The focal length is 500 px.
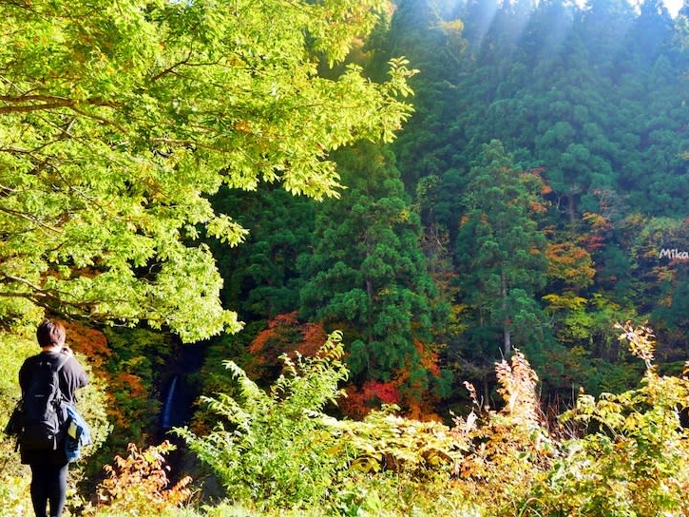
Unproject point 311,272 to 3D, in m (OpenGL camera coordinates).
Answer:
(-1.11, -0.46, -16.50)

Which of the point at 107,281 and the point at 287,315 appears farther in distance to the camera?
the point at 287,315

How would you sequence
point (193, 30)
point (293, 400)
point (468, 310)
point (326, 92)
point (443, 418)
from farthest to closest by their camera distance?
1. point (468, 310)
2. point (443, 418)
3. point (293, 400)
4. point (326, 92)
5. point (193, 30)

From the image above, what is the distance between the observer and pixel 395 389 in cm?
1369

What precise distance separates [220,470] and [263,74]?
323 centimetres

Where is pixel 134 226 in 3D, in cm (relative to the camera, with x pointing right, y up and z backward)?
(-197, 30, -459)

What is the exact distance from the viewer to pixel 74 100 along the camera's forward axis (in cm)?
251

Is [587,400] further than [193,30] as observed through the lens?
Yes

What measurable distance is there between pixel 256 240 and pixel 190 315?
14799 mm

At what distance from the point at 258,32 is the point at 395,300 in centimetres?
1208

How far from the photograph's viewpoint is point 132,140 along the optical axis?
9.58 ft

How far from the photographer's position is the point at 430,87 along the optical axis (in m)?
24.6

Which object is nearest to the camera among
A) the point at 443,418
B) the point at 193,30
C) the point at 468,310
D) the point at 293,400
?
the point at 193,30

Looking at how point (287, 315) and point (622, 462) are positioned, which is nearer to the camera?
point (622, 462)

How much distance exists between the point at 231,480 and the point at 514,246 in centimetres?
1458

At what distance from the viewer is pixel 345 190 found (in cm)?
1666

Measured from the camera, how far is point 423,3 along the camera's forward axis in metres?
26.4

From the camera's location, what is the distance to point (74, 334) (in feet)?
44.1

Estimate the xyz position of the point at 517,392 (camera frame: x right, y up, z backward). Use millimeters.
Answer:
(1479, -1145, -4331)

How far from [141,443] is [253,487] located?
416 inches

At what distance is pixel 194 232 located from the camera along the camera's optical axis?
508cm

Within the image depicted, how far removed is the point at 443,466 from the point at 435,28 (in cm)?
2653

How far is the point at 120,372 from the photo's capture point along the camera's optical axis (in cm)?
1447
